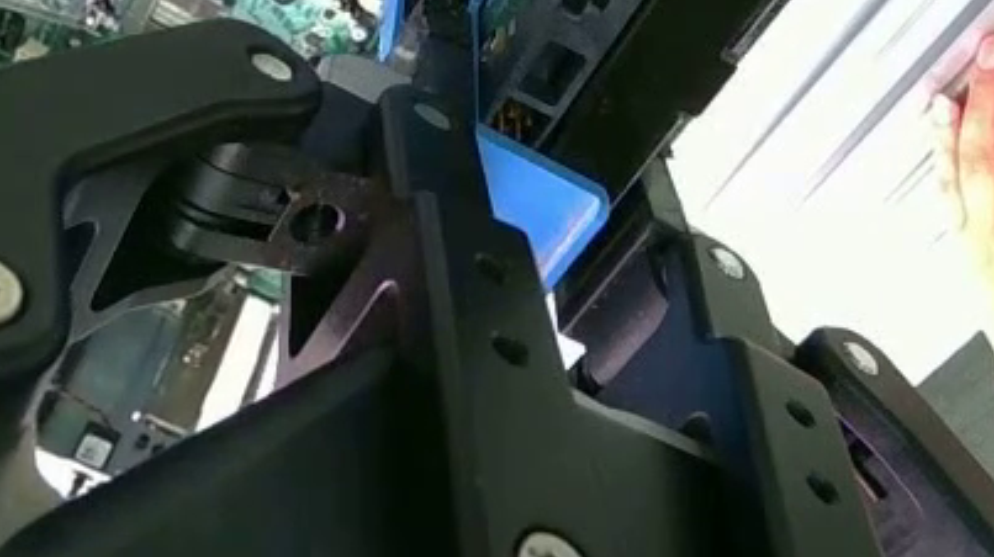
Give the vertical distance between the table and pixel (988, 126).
0.9 inches
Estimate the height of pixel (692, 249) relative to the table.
12.9 inches
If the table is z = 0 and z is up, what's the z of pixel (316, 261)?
13.4 inches
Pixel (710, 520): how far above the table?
14.6 inches
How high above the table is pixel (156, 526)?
15.4 inches
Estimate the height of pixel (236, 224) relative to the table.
13.4 inches
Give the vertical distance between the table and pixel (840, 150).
0.0 inches
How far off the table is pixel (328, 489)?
15.1 inches
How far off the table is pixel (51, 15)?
0.8 inches
